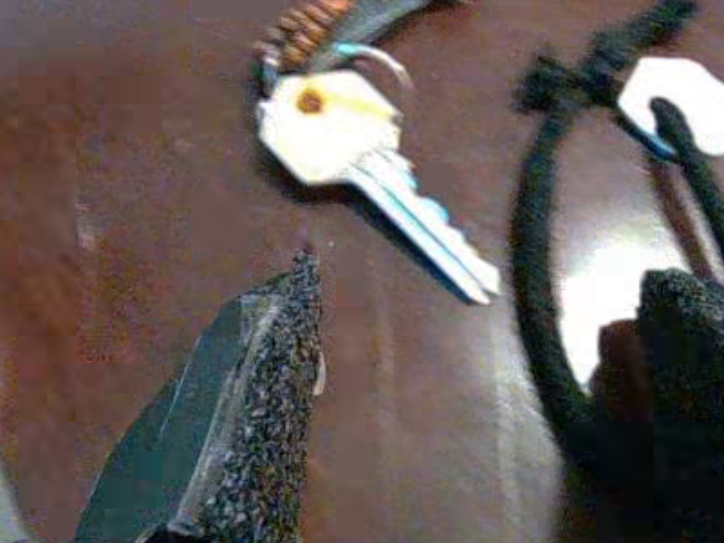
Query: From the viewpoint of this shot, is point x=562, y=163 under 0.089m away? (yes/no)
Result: No.
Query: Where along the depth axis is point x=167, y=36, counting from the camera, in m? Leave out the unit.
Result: 0.147
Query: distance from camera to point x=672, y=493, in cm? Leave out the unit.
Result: 10.0
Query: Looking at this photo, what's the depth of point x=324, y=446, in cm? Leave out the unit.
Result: 10.6
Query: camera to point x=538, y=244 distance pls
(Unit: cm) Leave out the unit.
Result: 11.9
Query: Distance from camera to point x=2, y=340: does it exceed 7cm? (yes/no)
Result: Yes.
